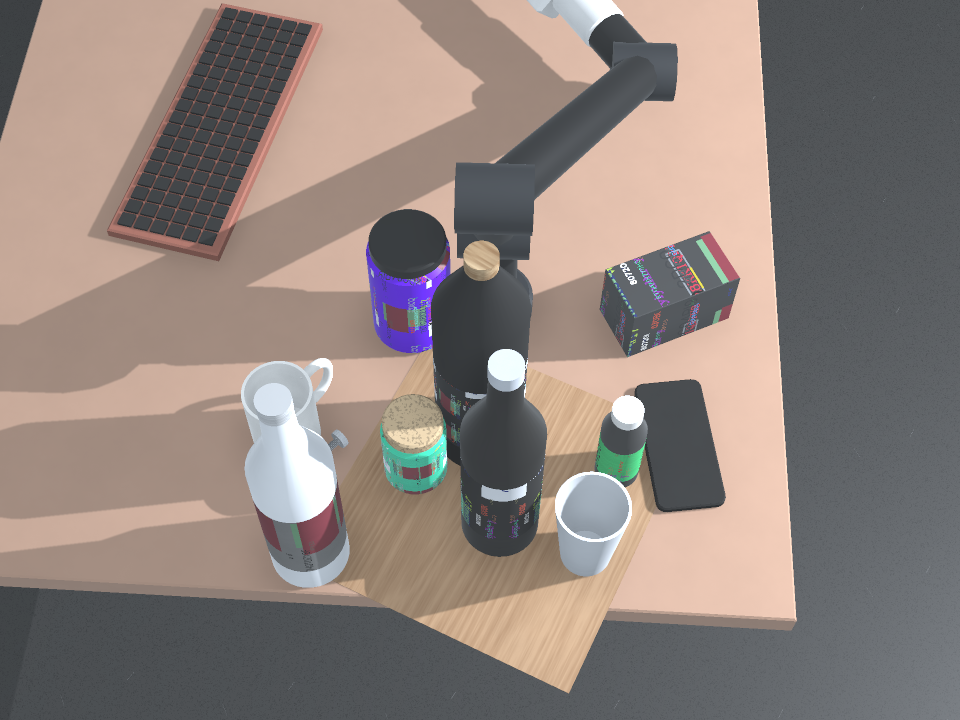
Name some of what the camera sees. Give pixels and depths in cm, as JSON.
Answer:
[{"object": "bottle", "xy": [296, 493], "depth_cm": 116.8}]

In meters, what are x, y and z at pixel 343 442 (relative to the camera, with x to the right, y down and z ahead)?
(-0.137, 0.083, 1.398)

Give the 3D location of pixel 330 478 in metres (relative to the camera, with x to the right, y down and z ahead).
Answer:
(-0.128, 0.101, 1.189)

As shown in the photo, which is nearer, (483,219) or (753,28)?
(483,219)

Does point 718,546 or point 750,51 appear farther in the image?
point 750,51

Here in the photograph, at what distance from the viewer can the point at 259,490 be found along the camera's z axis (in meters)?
1.174

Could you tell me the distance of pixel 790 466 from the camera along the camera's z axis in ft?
7.560

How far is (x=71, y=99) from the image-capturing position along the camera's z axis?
5.403ft

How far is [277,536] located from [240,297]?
358 millimetres

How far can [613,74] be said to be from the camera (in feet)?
4.910

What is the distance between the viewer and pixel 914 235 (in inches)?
100.31

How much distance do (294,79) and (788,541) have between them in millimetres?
782

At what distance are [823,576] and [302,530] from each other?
122.3cm

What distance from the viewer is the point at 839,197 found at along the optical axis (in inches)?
102.03

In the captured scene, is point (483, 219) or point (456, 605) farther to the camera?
point (456, 605)

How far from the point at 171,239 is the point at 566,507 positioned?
546mm

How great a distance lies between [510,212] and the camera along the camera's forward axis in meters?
1.236

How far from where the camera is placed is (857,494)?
2.279 meters
